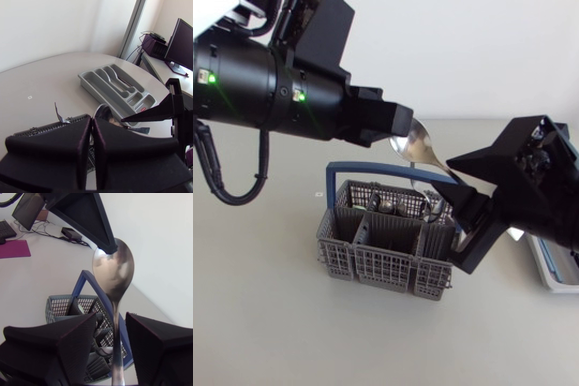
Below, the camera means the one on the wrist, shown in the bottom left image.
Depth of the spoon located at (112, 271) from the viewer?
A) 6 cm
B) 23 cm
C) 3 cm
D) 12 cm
D
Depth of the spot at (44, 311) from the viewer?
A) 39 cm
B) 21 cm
A
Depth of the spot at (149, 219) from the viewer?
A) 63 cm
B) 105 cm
A
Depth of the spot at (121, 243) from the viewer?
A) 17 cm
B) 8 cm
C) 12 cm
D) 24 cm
C
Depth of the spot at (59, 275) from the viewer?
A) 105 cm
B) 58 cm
B
